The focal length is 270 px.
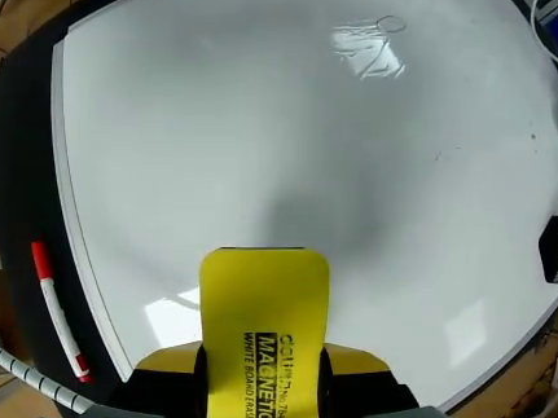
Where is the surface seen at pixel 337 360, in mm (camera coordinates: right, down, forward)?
(21, 52, 82)

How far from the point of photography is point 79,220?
193 millimetres

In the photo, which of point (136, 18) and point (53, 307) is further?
point (136, 18)

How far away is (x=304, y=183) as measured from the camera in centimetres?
21.2

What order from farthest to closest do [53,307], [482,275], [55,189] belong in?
1. [482,275]
2. [55,189]
3. [53,307]

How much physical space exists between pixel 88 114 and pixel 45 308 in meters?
0.198

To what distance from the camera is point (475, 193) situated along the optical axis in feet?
0.742

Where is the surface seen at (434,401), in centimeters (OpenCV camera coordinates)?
(17.1, 19.9, 20.1)

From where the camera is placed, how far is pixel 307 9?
234 millimetres

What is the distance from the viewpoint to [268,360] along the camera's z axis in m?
0.087

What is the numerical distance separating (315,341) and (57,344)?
0.267 m

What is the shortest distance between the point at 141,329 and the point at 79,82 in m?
0.255

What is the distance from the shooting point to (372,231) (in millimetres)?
212

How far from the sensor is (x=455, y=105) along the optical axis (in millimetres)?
236

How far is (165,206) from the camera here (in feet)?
0.659

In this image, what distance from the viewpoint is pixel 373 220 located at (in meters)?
0.213

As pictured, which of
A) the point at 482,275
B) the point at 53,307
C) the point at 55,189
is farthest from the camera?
the point at 482,275

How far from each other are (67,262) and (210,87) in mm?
204

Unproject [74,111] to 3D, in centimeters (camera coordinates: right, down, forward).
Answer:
(-20.0, -10.2, 20.3)

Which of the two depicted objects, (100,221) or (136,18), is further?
(136,18)

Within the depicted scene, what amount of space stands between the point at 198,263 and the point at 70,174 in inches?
5.95

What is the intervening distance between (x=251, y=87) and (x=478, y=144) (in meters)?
0.242
